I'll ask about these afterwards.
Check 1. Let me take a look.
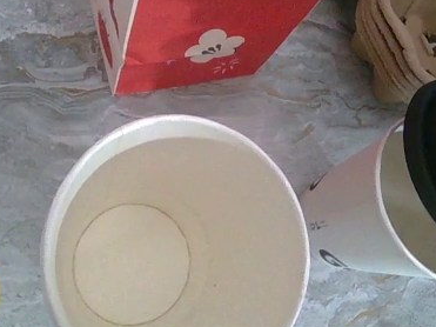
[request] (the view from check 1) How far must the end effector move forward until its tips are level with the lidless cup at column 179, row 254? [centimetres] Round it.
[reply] Around 12 cm to go.
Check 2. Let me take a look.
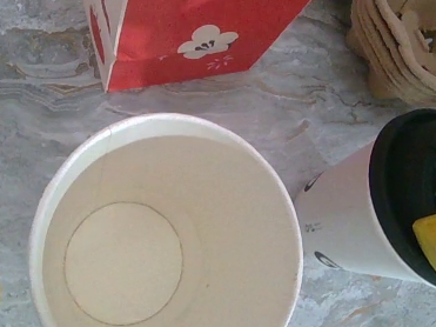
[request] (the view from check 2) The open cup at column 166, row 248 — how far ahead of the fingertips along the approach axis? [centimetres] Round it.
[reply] I'd say 12 cm.
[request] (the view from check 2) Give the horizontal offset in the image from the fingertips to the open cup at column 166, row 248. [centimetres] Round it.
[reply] Looks like 3 cm left.
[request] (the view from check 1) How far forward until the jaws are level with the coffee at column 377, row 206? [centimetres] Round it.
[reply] 11 cm forward.
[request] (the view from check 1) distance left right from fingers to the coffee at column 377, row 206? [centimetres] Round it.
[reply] 7 cm right to line up with the coffee at column 377, row 206.
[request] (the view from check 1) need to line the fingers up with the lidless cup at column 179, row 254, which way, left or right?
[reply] Left, I think.
